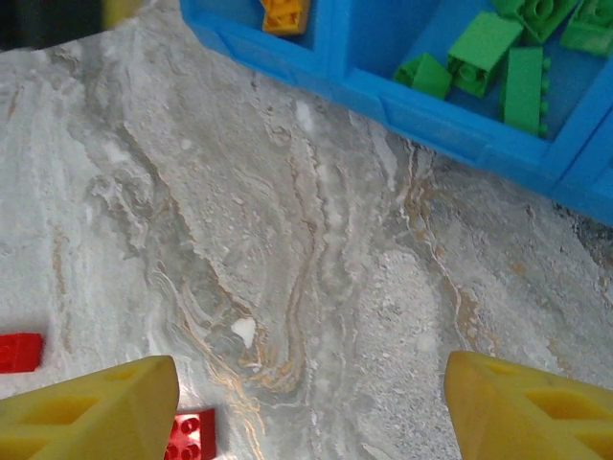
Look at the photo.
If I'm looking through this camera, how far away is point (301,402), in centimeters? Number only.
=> 24.9
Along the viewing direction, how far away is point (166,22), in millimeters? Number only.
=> 401
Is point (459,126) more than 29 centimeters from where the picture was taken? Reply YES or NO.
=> NO
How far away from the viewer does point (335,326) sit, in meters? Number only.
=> 0.257
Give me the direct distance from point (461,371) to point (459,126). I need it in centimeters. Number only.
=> 16.7
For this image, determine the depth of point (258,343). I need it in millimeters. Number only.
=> 270
